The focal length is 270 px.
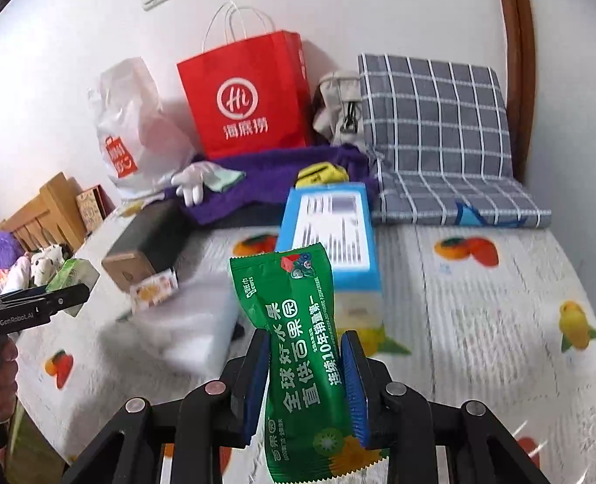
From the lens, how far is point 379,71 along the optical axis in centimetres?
35.5

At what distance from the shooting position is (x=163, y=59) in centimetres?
49.9

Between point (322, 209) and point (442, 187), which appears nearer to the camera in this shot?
point (322, 209)

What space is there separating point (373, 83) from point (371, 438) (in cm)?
44.2

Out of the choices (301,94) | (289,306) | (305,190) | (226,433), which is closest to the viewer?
(226,433)

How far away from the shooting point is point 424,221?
0.30 m

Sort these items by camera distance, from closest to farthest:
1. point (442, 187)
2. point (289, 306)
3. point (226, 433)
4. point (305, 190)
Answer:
point (226, 433)
point (289, 306)
point (305, 190)
point (442, 187)

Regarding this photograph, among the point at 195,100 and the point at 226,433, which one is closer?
the point at 226,433

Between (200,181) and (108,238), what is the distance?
0.24 metres

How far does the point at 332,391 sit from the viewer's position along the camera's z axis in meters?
0.10

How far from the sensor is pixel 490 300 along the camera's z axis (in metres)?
0.21

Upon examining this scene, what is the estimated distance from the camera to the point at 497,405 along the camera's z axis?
0.13 metres

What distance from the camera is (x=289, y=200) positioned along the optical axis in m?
0.29

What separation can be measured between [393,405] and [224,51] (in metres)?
0.55

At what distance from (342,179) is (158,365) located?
1.015 ft

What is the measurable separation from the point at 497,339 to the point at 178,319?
28.3cm

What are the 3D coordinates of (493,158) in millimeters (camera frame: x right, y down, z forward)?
(328, -153, 355)

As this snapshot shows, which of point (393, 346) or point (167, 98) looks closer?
point (393, 346)

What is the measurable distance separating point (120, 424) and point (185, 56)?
2.320 ft

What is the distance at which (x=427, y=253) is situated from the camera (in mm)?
274

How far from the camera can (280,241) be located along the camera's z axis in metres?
0.24

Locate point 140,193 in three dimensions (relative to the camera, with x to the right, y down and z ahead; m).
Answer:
(-0.377, -0.124, 0.562)

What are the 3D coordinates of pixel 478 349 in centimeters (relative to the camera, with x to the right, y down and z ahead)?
(15.3, 8.7, 17.7)
